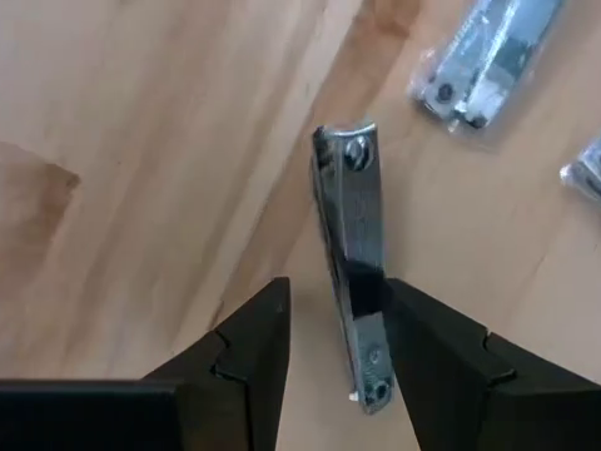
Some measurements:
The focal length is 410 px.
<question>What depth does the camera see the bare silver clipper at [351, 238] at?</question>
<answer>Approx. 0.100 m.</answer>
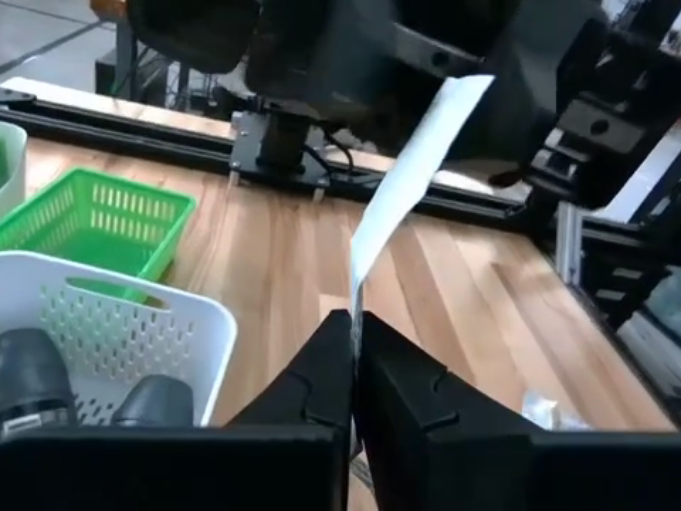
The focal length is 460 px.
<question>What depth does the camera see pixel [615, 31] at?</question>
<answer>Approx. 0.155 m.</answer>
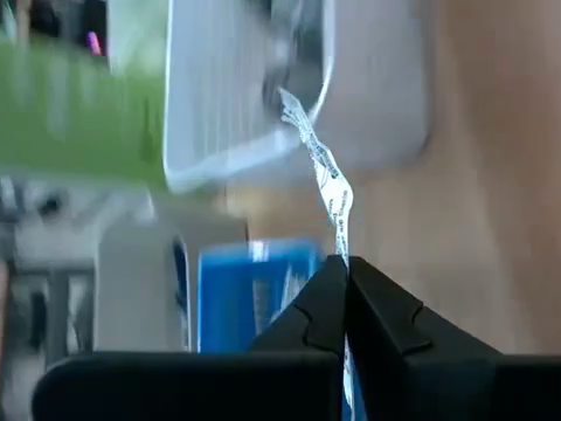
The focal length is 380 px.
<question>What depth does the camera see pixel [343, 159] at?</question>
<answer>Approx. 0.179 m.</answer>
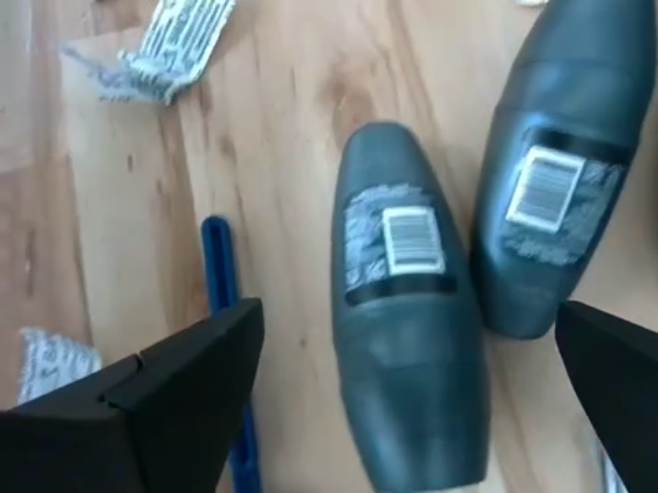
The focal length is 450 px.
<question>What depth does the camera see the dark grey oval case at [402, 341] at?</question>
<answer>Approx. 0.120 m.</answer>
